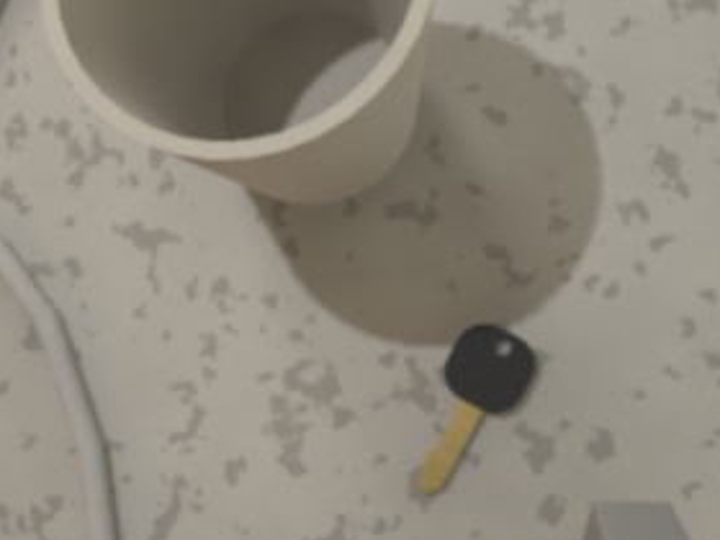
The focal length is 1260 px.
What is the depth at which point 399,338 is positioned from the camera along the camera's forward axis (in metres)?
0.285

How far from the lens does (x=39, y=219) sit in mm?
300

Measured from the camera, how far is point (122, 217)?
0.297 meters

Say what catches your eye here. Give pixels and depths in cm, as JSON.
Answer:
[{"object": "key", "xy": [477, 392], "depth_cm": 27.7}]

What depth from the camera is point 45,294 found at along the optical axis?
0.297 m

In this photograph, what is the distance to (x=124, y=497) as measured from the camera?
0.287 meters

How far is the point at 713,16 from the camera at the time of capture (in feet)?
0.943

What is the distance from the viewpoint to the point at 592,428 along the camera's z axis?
277 millimetres

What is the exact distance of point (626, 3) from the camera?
0.952 ft
